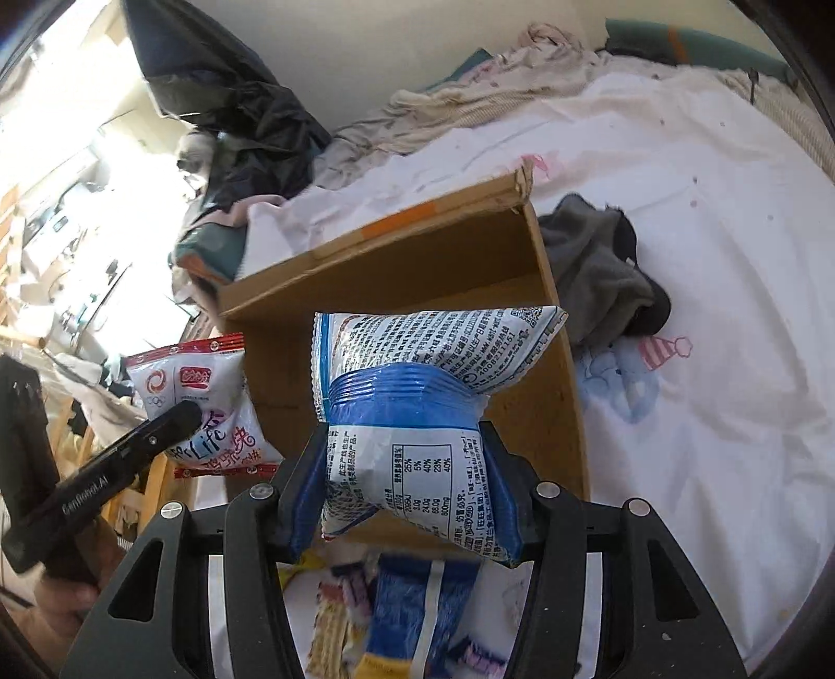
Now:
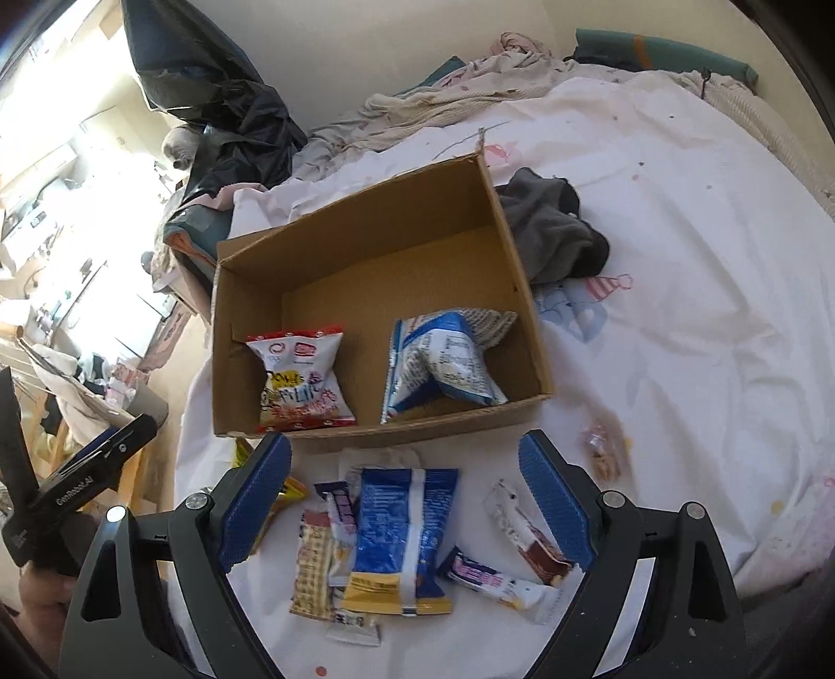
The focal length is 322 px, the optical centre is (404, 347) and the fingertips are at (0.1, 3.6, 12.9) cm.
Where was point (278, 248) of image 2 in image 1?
[293, 297]
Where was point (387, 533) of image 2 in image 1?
[402, 621]
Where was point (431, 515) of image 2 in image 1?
[447, 609]
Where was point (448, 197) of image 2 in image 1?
[487, 244]
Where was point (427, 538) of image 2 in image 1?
[441, 630]
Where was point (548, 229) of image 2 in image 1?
[602, 283]
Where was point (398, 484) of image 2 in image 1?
[416, 575]
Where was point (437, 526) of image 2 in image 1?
[452, 620]
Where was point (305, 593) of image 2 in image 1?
[320, 658]
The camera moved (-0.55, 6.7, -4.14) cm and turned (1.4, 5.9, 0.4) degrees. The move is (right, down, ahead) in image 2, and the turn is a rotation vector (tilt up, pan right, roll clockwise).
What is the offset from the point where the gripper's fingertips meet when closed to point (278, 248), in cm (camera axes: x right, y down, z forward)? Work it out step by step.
Same point in image 1: (293, 297)
Lens distortion: too large to triangulate
Estimated depth ≈ 29.4 cm
Right of the camera ≈ -12.6 cm
Down from the camera ≈ -9.9 cm
Offset = (right, down, depth) - fingertips = (-12.6, -9.9, 29.4) - (0.1, 3.6, 12.9) = (-12.7, -13.5, 16.5) cm
Between the fingers? no
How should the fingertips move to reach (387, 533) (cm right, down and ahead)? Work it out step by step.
Same point in image 1: (402, 621)
Lens distortion: too large to triangulate
Estimated depth ≈ 20.4 cm
Right of the camera ≈ -1.2 cm
Down from the camera ≈ 13.4 cm
Offset = (right, down, depth) - fingertips = (-1.2, 13.4, 20.4) - (0.1, 3.6, 12.9) = (-1.3, 9.8, 7.5) cm
Between the fingers? no
